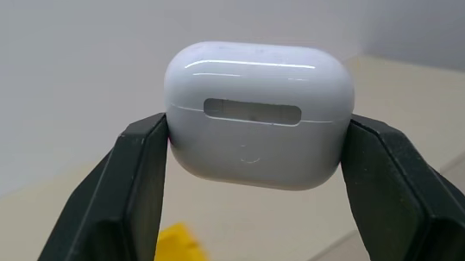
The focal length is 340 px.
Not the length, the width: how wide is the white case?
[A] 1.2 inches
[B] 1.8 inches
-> B
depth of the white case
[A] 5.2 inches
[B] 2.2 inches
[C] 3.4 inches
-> C
